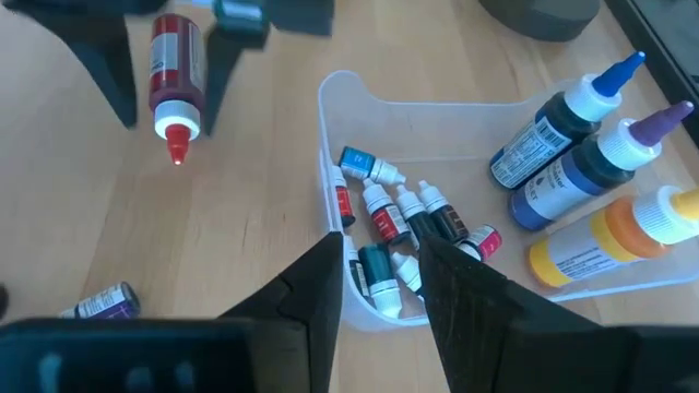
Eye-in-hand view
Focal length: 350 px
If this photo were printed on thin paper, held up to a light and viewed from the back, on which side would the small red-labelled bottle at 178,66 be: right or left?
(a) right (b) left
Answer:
(a)
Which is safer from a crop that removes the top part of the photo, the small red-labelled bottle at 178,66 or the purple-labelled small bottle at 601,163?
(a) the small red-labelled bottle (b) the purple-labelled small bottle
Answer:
(b)
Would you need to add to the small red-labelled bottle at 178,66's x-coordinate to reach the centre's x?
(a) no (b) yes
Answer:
(b)
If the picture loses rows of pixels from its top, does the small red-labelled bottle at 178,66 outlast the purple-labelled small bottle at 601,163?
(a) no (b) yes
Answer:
(a)
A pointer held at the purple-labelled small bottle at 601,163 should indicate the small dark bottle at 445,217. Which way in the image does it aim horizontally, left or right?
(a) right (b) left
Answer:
(b)
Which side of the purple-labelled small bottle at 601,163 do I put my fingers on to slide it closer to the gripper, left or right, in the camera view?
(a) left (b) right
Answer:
(b)
